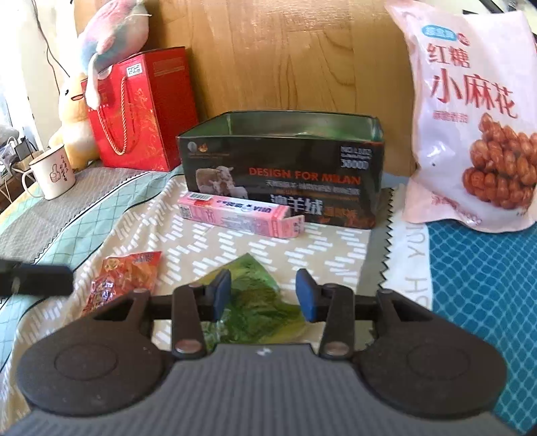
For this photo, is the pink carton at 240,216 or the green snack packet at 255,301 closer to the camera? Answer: green snack packet
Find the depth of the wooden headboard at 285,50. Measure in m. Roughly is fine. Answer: 0.29
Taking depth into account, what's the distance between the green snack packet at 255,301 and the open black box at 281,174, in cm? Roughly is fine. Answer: 12
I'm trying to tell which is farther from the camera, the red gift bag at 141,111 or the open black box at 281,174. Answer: red gift bag
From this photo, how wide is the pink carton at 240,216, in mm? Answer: 30
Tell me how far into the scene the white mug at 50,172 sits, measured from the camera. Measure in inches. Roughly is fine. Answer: 13
